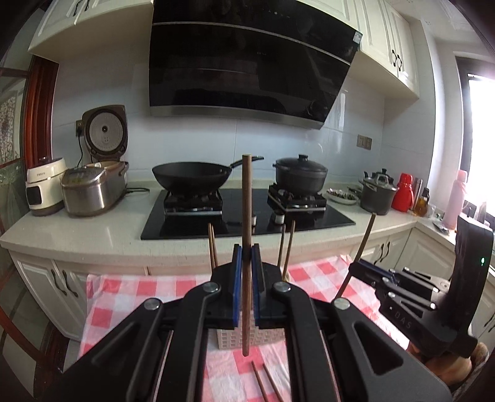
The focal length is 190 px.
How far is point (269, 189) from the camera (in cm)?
91.0
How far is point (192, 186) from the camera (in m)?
0.61
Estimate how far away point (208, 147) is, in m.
0.95
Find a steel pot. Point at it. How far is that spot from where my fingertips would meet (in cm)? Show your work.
Where the fingertips would meet: pixel (246, 253), depth ≈ 13.1 cm
Steel pot: pixel (301, 176), depth ≈ 72.2 cm
Ahead = object depth - fingertip depth = 72.2 - 13.1 = 59.1 cm
Right of the fingertips ≈ 21.5 cm
Down from the fingertips ≈ -13.9 cm
Distance = √(ahead² + right² + down²) = √(59.1² + 21.5² + (-13.9)²) = 64.4 cm
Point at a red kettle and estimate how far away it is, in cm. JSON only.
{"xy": [402, 201], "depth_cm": 89.6}
